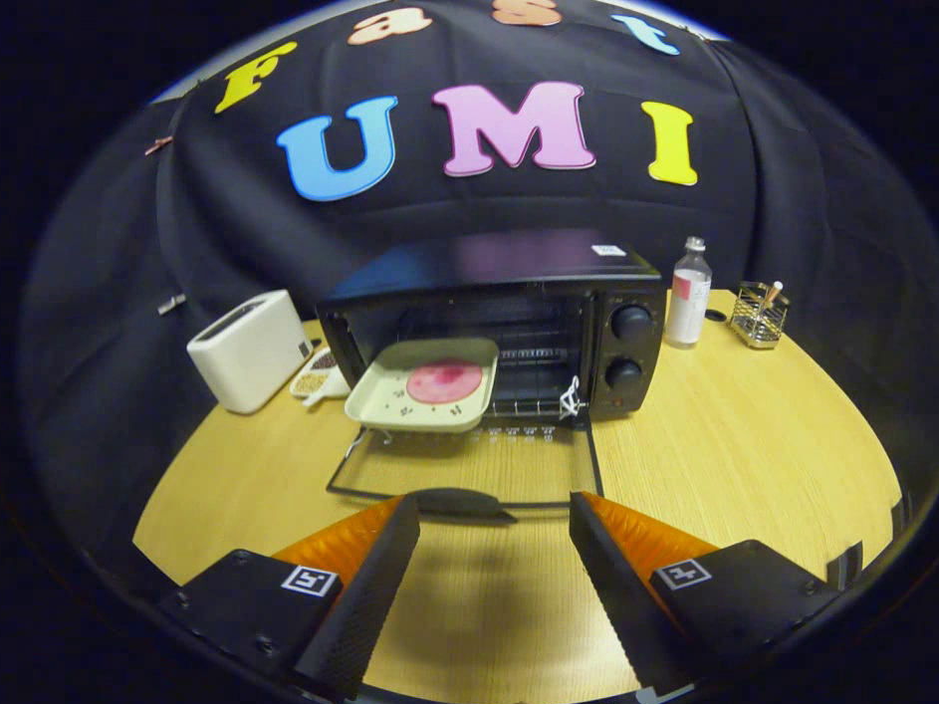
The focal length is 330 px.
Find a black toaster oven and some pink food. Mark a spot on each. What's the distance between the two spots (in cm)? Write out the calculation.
Black toaster oven: at (543, 290), depth ≈ 26.0 cm
Pink food: at (445, 379), depth ≈ 32.6 cm
Offset across the image ≈ 12.4 cm
Depth offset = 32.6 - 26.0 = 6.6 cm
Total distance = √(offset across the image² + depth offset²) = √(12.4² + 6.6²) = 14.0 cm
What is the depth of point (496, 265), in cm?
29.7
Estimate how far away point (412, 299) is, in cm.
27.4
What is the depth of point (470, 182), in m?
0.629
